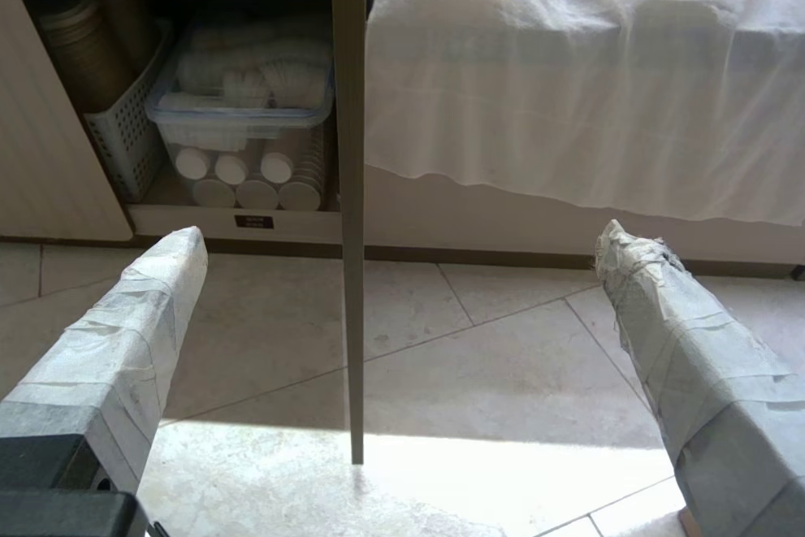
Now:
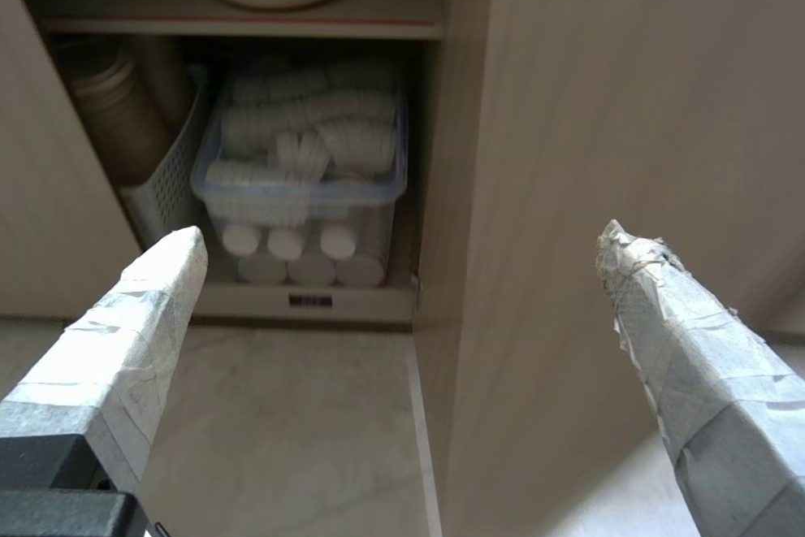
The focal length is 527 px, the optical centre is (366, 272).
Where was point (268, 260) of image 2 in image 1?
[217, 184]
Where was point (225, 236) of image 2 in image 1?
[178, 162]
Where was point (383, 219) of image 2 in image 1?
[314, 148]
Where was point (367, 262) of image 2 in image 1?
[304, 187]
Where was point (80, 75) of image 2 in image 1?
[46, 13]
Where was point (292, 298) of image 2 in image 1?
[237, 219]
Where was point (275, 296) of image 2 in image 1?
[223, 218]
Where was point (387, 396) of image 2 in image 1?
[320, 307]
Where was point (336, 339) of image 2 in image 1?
[280, 262]
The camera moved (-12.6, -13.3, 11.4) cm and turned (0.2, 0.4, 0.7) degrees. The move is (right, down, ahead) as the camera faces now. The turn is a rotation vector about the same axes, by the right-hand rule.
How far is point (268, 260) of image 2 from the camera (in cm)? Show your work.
Same point in image 1: (217, 184)
Lens distortion: small
With the camera's turn undone = (217, 184) rotated by (-0.2, -0.4, -0.7) degrees = (212, 188)
Shift in y = 188 - 260 = -72 px
Pixels from centre = 188 - 272 = -84 px
Depth = (focal length · move down - pixels from centre · move ahead) / shift = (527 · (-13.3) - (-84) · 11.4) / (-72) = (-7009.1 - (-957.6)) / (-72) = -6051.5 / (-72) = 84.0 cm
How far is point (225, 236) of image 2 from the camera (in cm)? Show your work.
Same point in image 1: (178, 162)
Lens distortion: small
With the camera's turn undone = (178, 162) rotated by (-0.2, -0.4, -0.7) degrees = (173, 166)
Shift in y = 166 - 236 = -70 px
Pixels from centre = 166 - 272 = -106 px
Depth = (focal length · move down - pixels from centre · move ahead) / shift = (527 · (-13.3) - (-106) · 11.4) / (-70) = (-7009.1 - (-1208.4)) / (-70) = -5800.7 / (-70) = 82.9 cm
